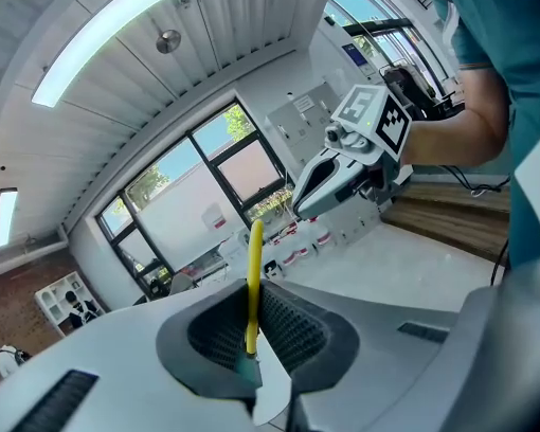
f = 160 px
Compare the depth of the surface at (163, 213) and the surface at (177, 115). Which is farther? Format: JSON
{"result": "surface at (163, 213)"}

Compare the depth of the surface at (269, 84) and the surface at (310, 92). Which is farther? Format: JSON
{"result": "surface at (269, 84)"}

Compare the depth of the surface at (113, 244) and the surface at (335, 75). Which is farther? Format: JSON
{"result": "surface at (113, 244)"}

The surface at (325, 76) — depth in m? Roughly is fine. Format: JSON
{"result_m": 2.3}

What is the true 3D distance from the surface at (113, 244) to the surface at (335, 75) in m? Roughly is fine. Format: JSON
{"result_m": 6.1}

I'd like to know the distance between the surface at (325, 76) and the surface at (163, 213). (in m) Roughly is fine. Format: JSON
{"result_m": 4.2}

